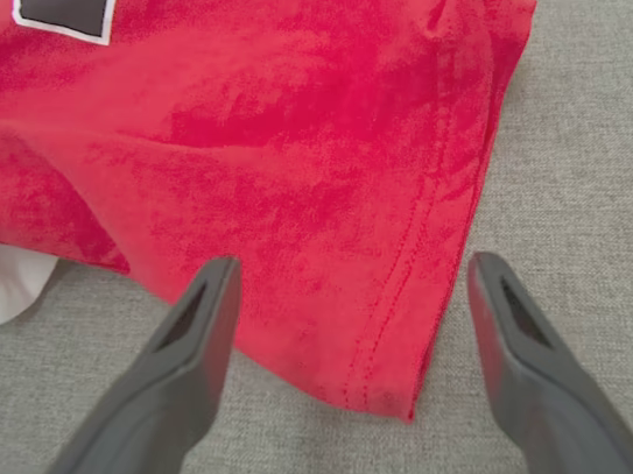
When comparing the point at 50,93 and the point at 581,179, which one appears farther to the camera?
the point at 50,93

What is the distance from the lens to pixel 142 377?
0.271ft

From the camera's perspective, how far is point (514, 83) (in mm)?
202

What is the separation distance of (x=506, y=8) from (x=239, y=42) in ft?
0.292

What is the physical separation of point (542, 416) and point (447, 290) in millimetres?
84

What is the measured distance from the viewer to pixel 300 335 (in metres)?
0.153

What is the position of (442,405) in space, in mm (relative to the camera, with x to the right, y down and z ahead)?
(33, 44, 144)

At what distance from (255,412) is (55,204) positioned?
0.086 meters

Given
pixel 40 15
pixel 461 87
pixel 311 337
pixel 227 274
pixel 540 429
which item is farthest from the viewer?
pixel 40 15

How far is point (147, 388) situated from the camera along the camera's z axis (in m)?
0.080

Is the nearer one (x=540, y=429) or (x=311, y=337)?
(x=540, y=429)

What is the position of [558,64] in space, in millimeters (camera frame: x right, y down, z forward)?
(90, -64, 204)

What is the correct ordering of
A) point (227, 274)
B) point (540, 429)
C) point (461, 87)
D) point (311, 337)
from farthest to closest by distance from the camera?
1. point (461, 87)
2. point (311, 337)
3. point (227, 274)
4. point (540, 429)

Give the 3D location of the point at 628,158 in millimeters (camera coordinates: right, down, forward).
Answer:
(98, -25, 170)

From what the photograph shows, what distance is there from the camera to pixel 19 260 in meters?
0.193

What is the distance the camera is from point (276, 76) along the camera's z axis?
191mm

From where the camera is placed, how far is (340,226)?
0.565 ft

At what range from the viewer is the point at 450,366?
0.487 ft

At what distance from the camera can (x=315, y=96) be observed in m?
0.191

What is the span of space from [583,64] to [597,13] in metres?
0.035

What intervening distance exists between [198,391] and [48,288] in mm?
137

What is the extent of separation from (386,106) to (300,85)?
0.030 m

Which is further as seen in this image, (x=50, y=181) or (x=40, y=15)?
(x=40, y=15)
